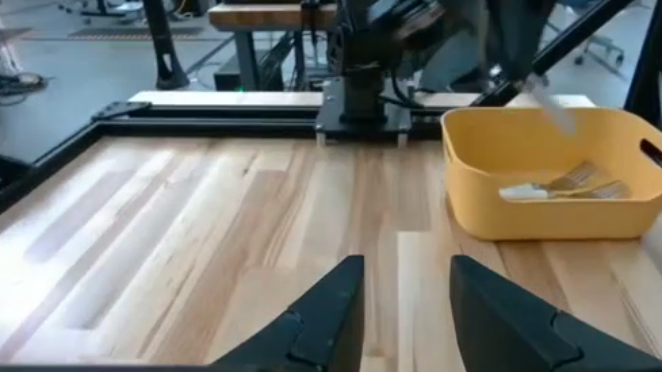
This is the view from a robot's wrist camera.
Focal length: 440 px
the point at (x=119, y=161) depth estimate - 57.6 cm
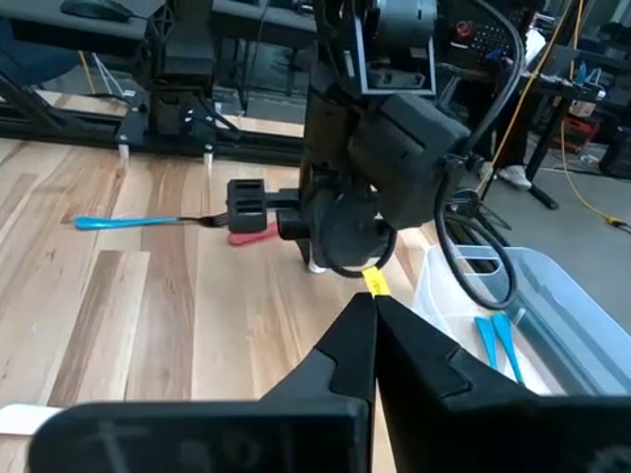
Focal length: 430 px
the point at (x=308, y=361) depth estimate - 6.9 cm
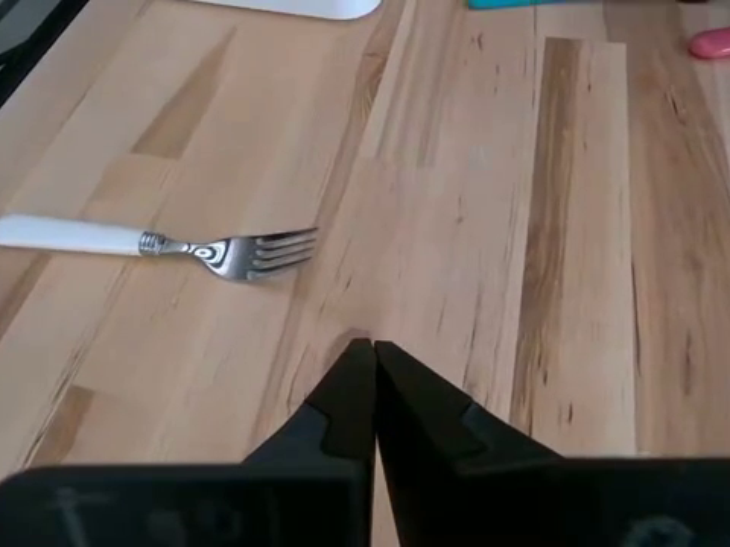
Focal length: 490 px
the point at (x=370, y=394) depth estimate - 7.7 cm
